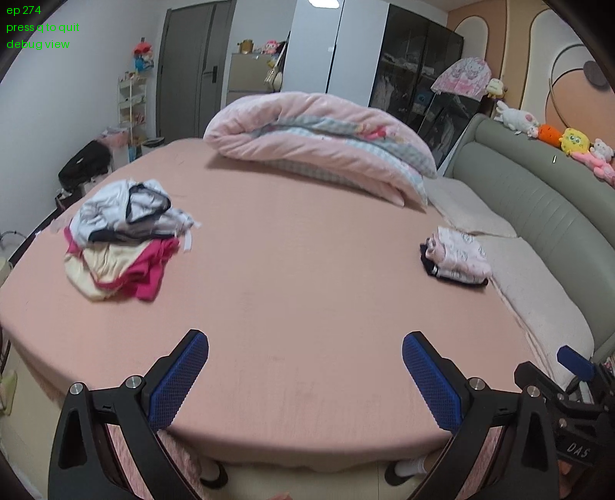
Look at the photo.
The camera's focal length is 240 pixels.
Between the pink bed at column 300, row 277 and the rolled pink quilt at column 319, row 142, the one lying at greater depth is the rolled pink quilt.
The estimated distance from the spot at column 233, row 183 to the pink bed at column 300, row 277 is 48.7 cm.
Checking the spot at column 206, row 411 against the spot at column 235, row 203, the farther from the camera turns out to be the spot at column 235, row 203.
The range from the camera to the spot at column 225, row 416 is 25.1 cm.
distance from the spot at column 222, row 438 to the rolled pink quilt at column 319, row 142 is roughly 86.7 cm
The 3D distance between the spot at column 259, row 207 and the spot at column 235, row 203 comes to 7.6 cm.
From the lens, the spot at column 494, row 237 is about 73.0 cm away.
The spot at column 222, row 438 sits 22.6 cm from the camera.
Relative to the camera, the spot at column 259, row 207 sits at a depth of 67.3 cm.
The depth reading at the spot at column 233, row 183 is 77.9 cm.
